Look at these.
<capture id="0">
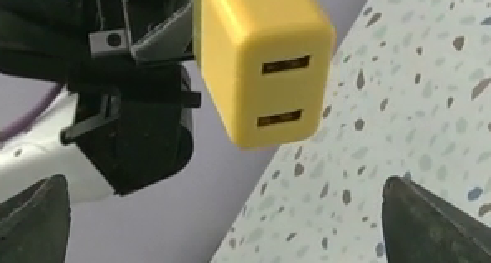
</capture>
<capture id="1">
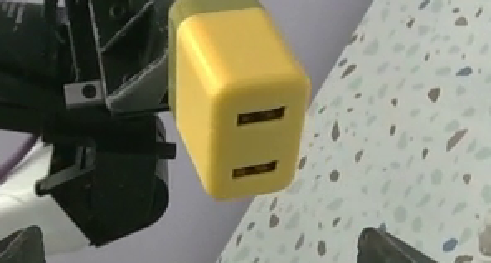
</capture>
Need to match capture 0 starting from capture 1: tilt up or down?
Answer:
down
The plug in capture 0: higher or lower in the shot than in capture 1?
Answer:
higher
